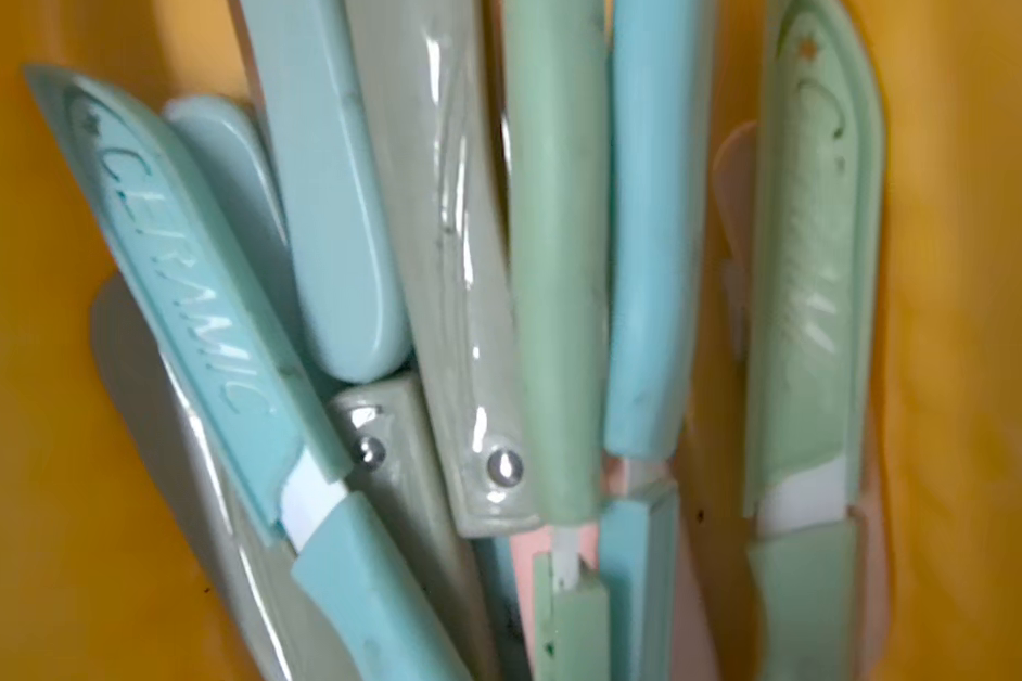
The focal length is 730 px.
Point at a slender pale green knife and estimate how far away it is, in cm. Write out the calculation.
Position in the image: (824, 115)
Opposite edges: (747, 462), (862, 467)
Span in the image = sqrt((862 - 747)^2 + (467 - 462)^2) = 115 px
Real span ≈ 1.9 cm
Distance = focal length * real span / span in the image = 730 * 1.9 / 115 = 12.1 cm
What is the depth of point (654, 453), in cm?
8.8
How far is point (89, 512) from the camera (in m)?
0.125
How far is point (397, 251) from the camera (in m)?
0.112
